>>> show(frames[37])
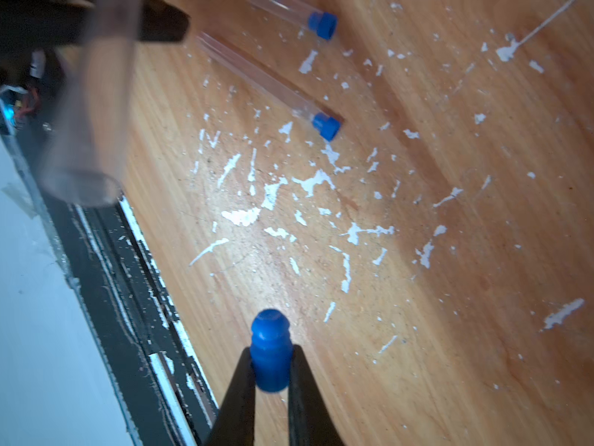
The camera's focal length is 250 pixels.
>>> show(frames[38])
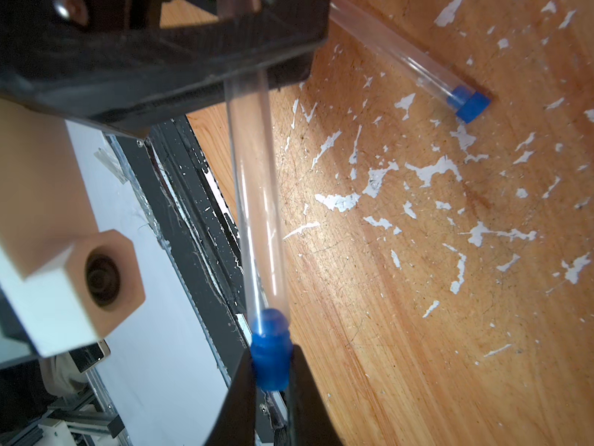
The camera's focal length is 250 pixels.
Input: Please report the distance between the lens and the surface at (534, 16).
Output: 16 cm
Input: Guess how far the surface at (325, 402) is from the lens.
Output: 29 cm
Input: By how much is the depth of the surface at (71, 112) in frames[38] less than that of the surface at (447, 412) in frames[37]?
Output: 15 cm
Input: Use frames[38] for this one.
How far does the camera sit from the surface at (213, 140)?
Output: 25 cm
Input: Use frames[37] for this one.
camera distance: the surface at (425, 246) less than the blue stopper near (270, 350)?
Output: no
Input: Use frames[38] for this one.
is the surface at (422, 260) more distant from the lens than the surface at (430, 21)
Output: yes
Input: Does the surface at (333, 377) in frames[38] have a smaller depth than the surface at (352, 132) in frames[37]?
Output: no
